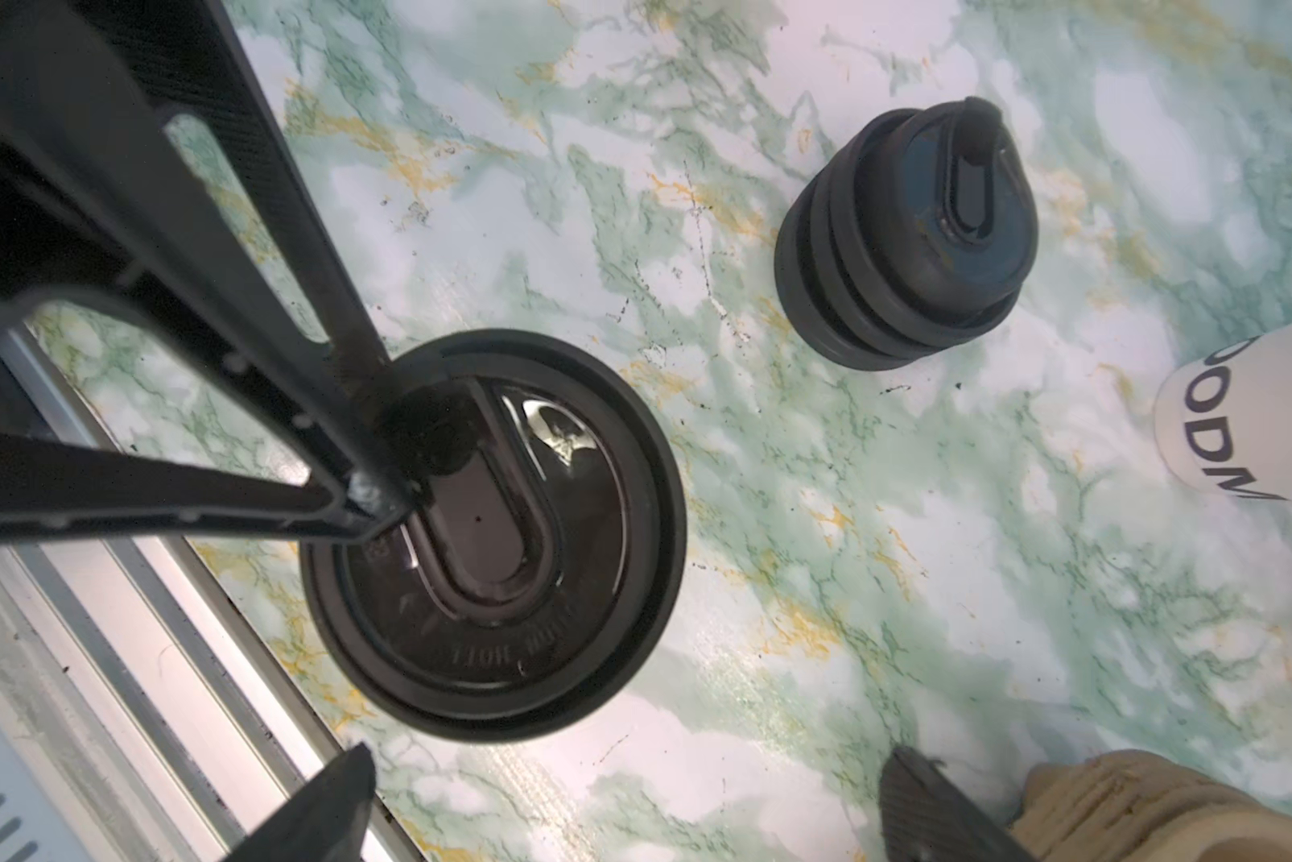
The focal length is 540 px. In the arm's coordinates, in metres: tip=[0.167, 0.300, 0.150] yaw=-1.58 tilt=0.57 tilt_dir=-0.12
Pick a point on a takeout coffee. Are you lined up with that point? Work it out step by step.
Takeout coffee: at (493, 577)
Spot straight below the gripper: (607, 725)
Offset right in the image ≈ -0.024 m
Offset up in the image ≈ 0.031 m
Image right, in the arm's axes = (cos(yaw), sin(yaw)) = (cos(-1.58), sin(-1.58)) = (-0.009, -1.000)
Image up, in the arm's axes = (-sin(yaw), cos(yaw)) = (1.000, -0.009)
Move = offset right × image right + offset up × image up = -0.024 × (-0.009, -1.000) + 0.031 × (1.000, -0.009) = (0.031, 0.024) m
New position = tip + move = (0.167, 0.300) + (0.031, 0.024) = (0.198, 0.324) m
Distance to move = √(0.031² + 0.024²) = 0.039 m
Lined up (within 0.02 m)? 0.039 ≥ 0.02, so no
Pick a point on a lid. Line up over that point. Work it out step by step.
Lid: at (493, 635)
Spot straight below the gripper: (607, 725)
Offset right in the image ≈ -0.024 m
Offset up in the image ≈ 0.020 m
Image right, in the arm's axes = (cos(yaw), sin(yaw)) = (cos(-1.58), sin(-1.58)) = (-0.009, -1.000)
Image up, in the arm's axes = (-sin(yaw), cos(yaw)) = (1.000, -0.009)
Move = offset right × image right + offset up × image up = -0.024 × (-0.009, -1.000) + 0.020 × (1.000, -0.009) = (0.020, 0.024) m
New position = tip + move = (0.167, 0.300) + (0.020, 0.024) = (0.187, 0.324) m
Distance to move = √(0.020² + 0.024²) = 0.031 m
Lined up before the move (within 0.02 m)? 0.031 ≥ 0.02, so no
